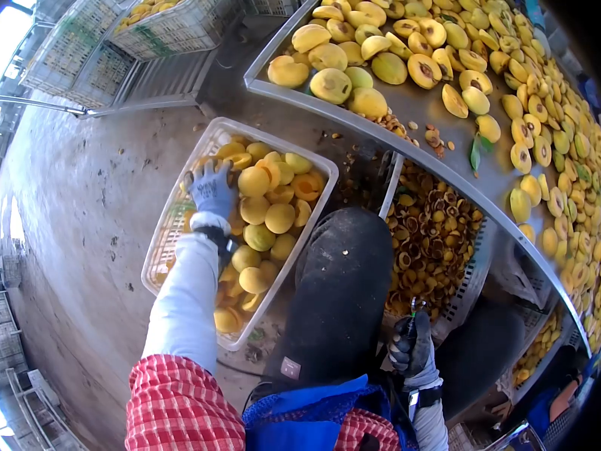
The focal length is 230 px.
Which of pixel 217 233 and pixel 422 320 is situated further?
pixel 217 233

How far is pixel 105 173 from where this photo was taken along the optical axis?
908 mm

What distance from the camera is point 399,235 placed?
1.858 ft

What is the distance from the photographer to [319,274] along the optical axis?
1.127 feet

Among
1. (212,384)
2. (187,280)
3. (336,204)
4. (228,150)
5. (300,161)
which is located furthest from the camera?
(336,204)

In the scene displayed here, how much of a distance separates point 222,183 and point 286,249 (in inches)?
8.35

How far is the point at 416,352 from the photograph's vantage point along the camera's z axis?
30.7 centimetres

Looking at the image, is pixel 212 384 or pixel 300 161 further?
pixel 300 161

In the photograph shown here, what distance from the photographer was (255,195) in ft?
1.57

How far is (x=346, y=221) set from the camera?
0.35 m

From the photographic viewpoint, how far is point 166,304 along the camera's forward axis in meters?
0.28

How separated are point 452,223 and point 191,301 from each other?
0.61 m

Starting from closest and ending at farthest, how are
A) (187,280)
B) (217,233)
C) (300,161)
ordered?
1. (187,280)
2. (217,233)
3. (300,161)

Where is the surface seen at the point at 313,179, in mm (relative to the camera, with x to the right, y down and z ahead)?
(33, -112, 563)

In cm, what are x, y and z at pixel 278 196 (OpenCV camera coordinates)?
(-4.9, -6.4, 51.2)

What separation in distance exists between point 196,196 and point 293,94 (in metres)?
0.28

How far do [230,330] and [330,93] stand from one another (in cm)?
56.7

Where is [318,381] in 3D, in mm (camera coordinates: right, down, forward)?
(38, 267, 331)

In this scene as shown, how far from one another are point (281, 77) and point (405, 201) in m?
0.41

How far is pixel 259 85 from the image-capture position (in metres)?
0.34

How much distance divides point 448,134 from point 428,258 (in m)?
0.34

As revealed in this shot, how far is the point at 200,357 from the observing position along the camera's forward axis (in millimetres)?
227

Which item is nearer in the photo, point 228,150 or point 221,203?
point 221,203
